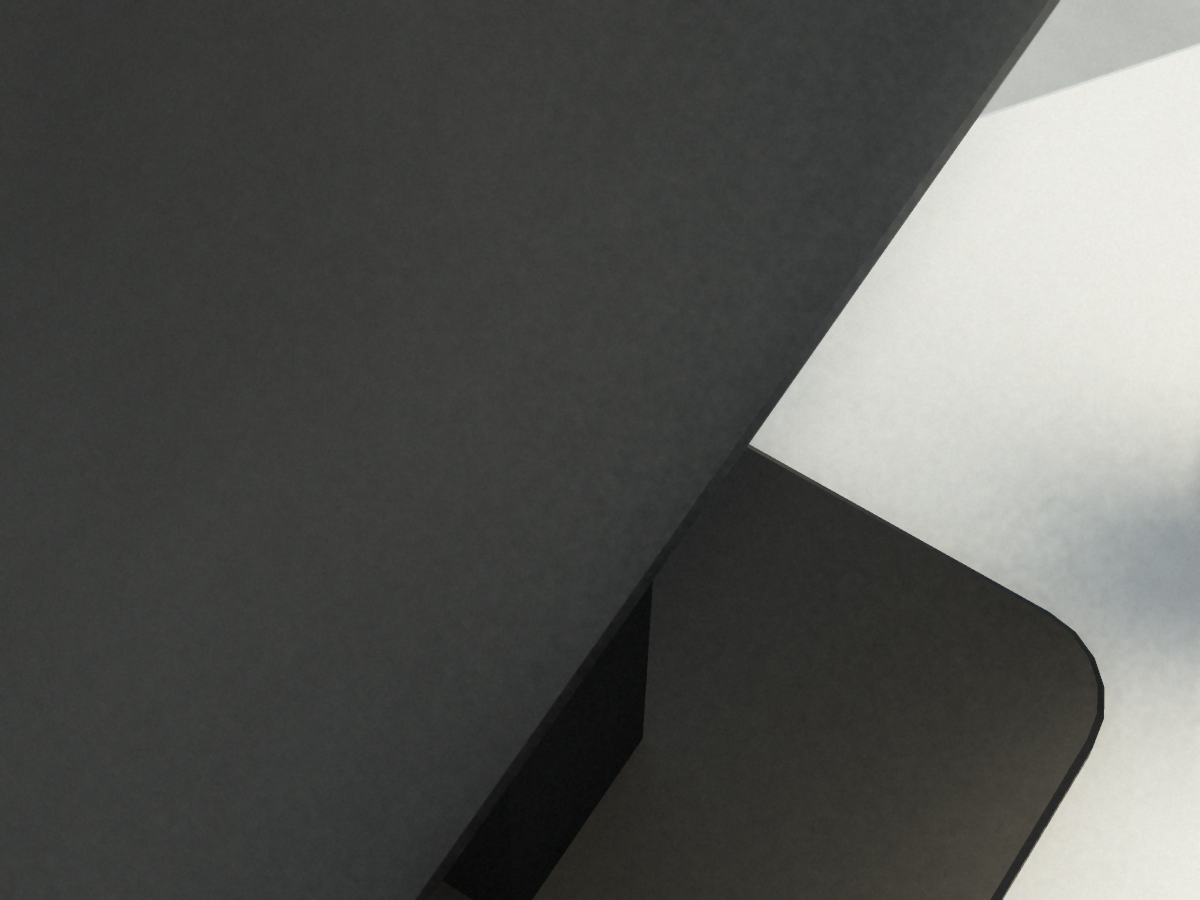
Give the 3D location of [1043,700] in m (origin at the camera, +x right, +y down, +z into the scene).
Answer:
(0.106, 0.060, 0.686)

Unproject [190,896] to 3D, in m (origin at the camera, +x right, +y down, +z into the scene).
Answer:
(-0.057, 0.062, 0.399)

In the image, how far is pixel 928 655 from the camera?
2.266ft

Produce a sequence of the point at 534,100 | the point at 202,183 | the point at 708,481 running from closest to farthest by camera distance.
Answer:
the point at 202,183 → the point at 534,100 → the point at 708,481

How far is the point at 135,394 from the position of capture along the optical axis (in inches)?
11.73

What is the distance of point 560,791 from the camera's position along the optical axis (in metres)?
0.628

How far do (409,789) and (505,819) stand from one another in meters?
0.128

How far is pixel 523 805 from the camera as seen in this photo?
60.3 centimetres

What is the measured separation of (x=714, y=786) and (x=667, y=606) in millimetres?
48

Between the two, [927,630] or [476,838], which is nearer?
[476,838]

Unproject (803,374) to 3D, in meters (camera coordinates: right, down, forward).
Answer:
(0.052, -0.019, 0.739)

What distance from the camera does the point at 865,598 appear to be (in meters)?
0.698

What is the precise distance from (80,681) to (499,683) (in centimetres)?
17.3

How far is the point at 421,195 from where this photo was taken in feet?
1.122

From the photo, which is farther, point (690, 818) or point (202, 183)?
point (690, 818)

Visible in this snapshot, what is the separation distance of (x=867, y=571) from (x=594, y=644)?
0.174 m

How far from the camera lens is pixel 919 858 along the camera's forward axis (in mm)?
666

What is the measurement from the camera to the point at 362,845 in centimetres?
46.6

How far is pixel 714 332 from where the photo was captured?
1.645ft

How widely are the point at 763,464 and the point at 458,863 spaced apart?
0.135 meters

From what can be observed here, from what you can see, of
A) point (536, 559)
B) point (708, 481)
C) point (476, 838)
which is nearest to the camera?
point (536, 559)

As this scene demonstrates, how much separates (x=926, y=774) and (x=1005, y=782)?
0.019 metres
